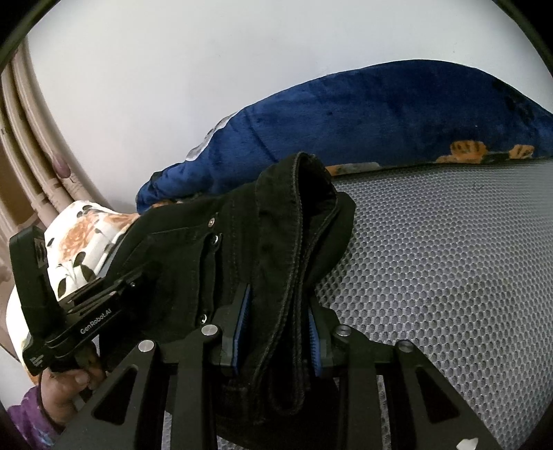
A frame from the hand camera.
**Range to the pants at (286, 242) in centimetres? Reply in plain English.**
Roughly 10.6 cm from the viewpoint.

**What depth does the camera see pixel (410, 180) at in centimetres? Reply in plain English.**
Roughly 18.5 cm.

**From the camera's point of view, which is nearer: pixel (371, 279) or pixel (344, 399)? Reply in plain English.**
I'd say pixel (344, 399).

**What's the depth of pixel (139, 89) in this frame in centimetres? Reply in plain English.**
About 31.8 cm.

